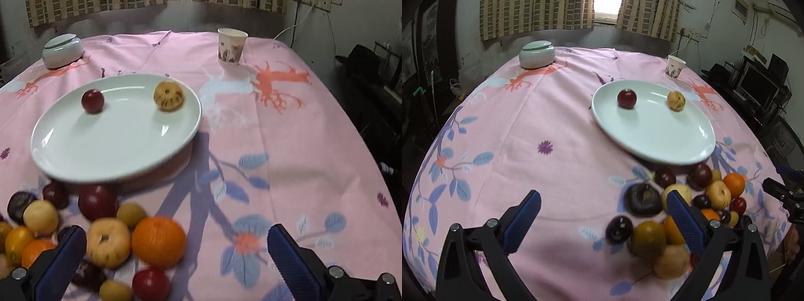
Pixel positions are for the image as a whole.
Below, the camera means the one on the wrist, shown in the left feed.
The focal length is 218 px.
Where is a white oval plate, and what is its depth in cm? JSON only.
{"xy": [111, 150], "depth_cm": 28.0}
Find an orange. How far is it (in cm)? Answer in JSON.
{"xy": [158, 241], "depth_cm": 16.4}
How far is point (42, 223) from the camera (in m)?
0.181
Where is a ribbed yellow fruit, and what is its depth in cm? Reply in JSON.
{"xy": [169, 95], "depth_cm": 31.8}
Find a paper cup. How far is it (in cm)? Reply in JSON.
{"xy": [231, 46], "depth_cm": 43.5}
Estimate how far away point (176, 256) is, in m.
0.165
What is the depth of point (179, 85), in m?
0.331
